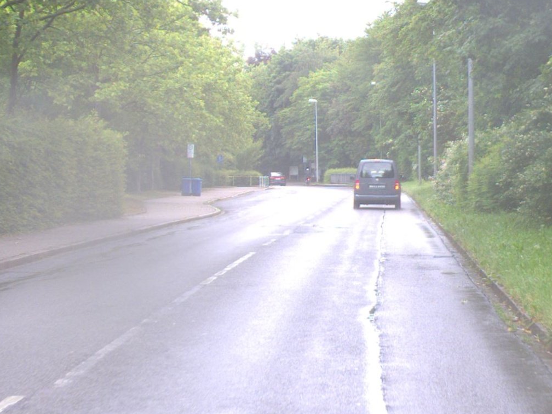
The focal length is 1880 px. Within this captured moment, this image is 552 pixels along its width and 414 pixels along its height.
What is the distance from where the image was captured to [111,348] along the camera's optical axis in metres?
15.1

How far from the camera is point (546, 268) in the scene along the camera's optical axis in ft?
68.0

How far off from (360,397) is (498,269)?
44.2 feet

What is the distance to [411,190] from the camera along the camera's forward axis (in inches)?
2670

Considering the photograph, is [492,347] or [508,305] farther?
[508,305]

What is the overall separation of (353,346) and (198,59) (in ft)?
169

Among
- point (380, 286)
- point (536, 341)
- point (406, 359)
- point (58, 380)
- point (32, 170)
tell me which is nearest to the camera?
point (58, 380)

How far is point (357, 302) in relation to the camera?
20524mm

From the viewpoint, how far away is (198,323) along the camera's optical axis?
1734cm

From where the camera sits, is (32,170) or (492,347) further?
(32,170)

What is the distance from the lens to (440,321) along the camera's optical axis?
17.8m

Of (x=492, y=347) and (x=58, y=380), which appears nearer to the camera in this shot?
(x=58, y=380)

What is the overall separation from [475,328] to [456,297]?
344cm

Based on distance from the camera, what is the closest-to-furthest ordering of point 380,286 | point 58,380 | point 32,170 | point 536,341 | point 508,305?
point 58,380, point 536,341, point 508,305, point 380,286, point 32,170

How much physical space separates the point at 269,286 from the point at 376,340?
22.1ft

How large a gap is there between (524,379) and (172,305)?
707 cm

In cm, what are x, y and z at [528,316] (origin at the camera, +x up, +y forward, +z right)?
(-105, 1803, 243)

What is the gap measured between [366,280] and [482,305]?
3.84 metres

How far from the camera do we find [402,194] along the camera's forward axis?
67783 mm

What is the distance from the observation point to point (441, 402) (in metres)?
11.7

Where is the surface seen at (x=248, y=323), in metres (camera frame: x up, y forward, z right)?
(-1.08, 17.57, -0.26)

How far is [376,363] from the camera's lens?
14.1m

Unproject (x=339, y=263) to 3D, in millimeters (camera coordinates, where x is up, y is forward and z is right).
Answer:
(-818, 27468, 933)
